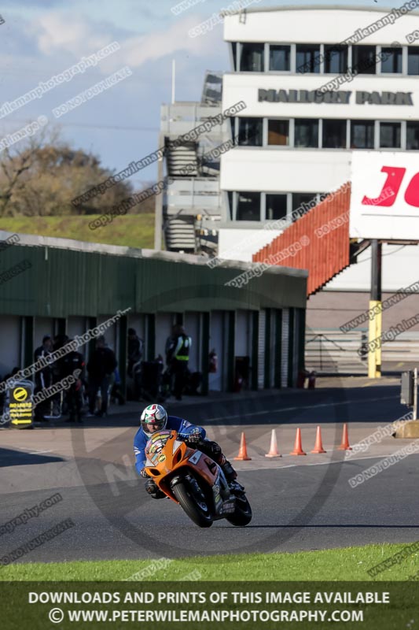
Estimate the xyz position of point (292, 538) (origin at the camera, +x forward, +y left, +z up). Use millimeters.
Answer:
(12164, -871, -2328)

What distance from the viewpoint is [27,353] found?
27.0 metres

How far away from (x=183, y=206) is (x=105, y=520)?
2128 inches

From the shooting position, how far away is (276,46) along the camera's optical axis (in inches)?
2522

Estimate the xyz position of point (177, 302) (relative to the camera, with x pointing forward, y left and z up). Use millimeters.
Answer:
(35188, 974, 392)

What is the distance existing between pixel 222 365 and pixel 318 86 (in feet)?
96.3

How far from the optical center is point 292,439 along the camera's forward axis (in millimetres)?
24000

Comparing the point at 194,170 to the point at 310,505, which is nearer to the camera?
the point at 310,505

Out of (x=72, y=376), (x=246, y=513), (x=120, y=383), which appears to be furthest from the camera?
(x=120, y=383)

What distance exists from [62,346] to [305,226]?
2408cm

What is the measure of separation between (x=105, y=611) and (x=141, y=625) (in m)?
0.45

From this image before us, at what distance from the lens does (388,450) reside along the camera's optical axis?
22234mm

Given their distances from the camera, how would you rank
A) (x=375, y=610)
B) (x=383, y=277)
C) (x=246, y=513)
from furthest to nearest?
(x=383, y=277), (x=246, y=513), (x=375, y=610)

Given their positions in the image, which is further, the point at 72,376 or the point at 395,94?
the point at 395,94

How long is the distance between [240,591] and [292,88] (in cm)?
5741

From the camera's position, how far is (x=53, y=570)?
9.62 metres

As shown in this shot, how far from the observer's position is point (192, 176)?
67.8 metres

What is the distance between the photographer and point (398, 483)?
1733 centimetres

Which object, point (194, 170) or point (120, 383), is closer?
point (120, 383)

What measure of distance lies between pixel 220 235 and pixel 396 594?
185 ft

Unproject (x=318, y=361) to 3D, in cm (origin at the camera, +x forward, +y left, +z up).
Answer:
(5434, -510, -218)

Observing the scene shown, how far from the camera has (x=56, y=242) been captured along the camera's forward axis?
91.9 feet

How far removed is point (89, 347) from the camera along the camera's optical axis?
29.8 m
